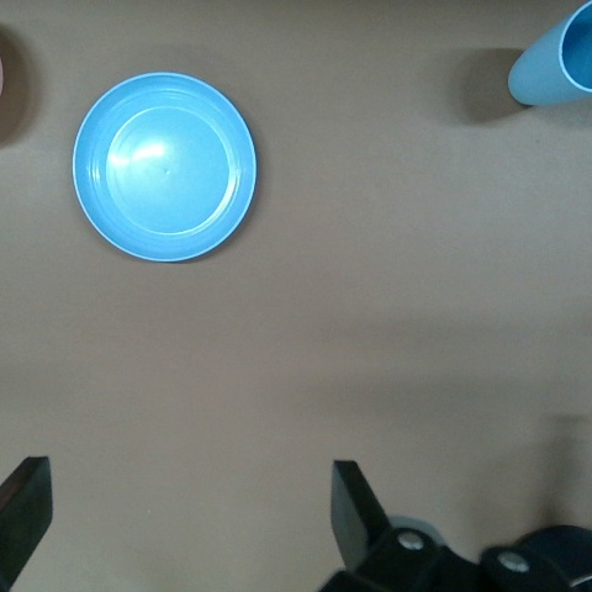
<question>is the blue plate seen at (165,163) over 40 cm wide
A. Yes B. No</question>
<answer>B.</answer>
